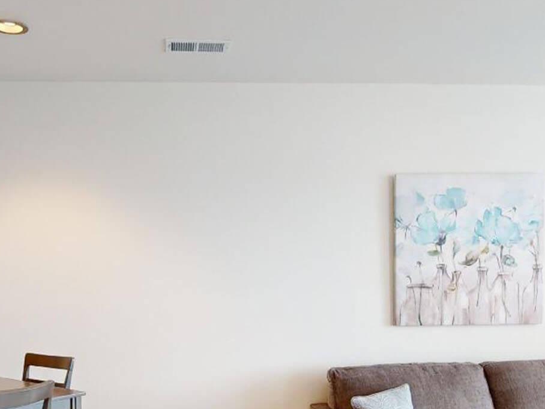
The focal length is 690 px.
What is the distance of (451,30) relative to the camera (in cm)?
349

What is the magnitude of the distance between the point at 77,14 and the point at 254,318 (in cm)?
198

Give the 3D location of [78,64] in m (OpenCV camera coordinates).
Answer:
(-1.07, -0.76, 4.14)

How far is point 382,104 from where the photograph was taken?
445 cm

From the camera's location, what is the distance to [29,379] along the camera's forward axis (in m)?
3.87

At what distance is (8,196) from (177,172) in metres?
1.03

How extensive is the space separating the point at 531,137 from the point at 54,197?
3.01 meters

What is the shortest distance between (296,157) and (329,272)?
2.45 ft

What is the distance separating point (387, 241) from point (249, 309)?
0.96m

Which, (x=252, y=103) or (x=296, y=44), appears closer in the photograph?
(x=296, y=44)

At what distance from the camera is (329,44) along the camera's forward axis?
3737mm

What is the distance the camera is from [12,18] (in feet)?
11.3

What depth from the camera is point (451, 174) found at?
436 centimetres

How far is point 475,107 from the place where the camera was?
445 cm

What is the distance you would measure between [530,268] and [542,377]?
731 mm

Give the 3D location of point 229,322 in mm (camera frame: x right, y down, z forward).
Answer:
(-260, 747, 4326)

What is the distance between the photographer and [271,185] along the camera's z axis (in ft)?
14.5

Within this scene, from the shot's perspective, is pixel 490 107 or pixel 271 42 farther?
pixel 490 107

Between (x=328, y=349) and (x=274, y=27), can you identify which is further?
(x=328, y=349)

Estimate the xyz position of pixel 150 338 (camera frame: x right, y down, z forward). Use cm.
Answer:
(-75, 84, 431)

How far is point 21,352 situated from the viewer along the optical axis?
170 inches
